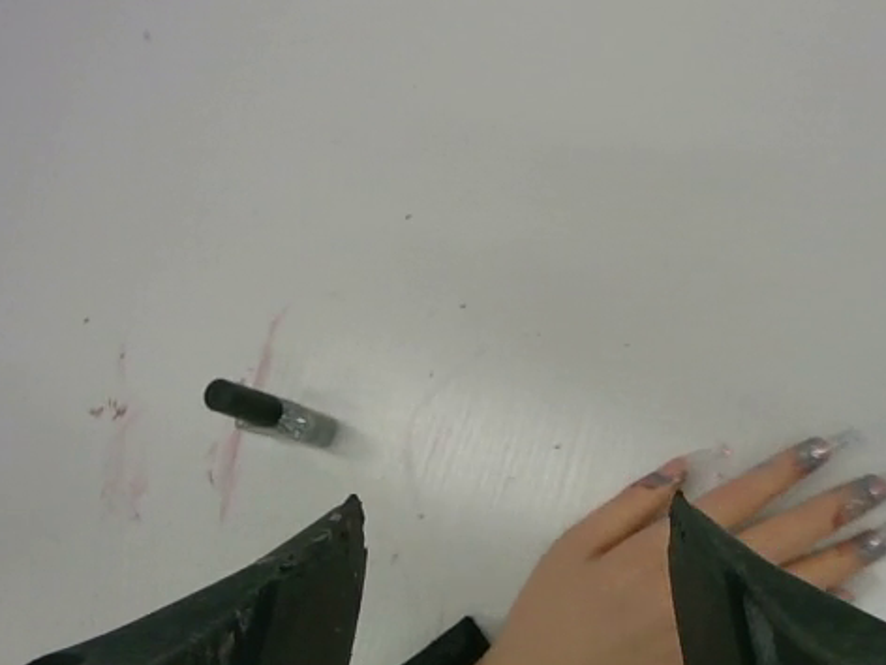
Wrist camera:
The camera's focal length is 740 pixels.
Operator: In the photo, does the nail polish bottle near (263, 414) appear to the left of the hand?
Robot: Yes
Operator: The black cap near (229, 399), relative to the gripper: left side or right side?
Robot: Left
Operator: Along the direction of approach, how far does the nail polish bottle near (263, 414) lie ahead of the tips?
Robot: 135 mm
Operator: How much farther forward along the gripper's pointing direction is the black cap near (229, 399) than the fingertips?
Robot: 129 mm
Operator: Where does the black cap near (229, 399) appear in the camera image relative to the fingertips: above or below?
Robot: Above
